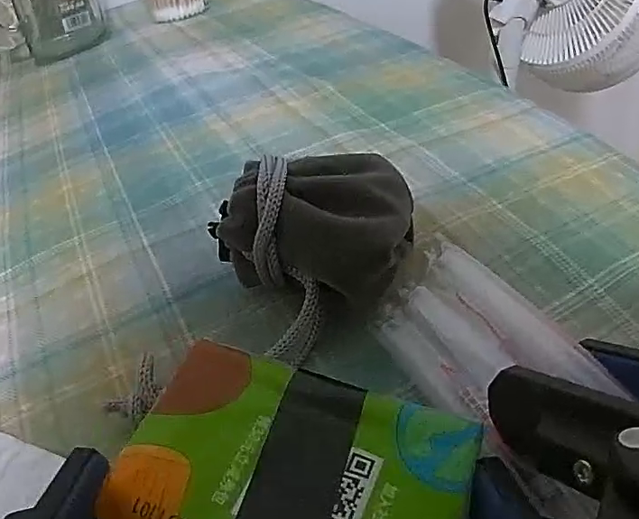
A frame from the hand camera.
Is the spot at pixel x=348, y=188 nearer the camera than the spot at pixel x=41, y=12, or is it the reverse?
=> spot at pixel x=348, y=188
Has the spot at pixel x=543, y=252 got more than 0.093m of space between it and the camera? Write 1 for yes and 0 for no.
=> 1
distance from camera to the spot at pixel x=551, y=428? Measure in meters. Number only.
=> 0.095
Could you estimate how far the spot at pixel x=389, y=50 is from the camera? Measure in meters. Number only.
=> 0.336
